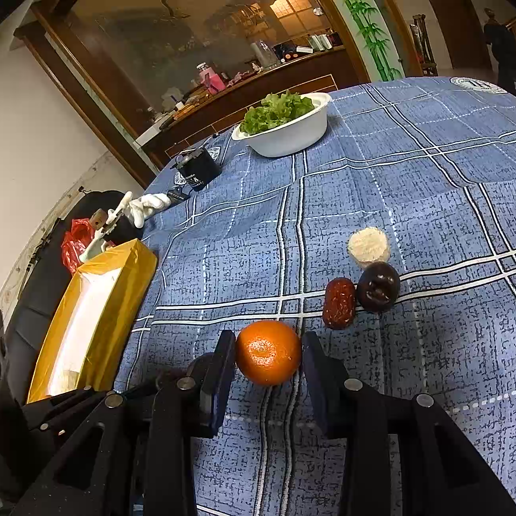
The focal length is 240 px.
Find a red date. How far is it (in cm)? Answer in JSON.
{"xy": [338, 303], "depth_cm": 13.1}
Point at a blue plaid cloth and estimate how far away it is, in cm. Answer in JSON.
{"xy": [448, 191], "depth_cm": 14.9}
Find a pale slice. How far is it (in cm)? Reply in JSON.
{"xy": [368, 245], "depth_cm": 14.6}
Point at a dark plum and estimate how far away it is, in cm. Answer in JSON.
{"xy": [378, 286], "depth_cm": 12.1}
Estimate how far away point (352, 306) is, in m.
0.129
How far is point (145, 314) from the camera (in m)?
0.241
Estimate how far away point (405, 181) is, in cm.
17.9
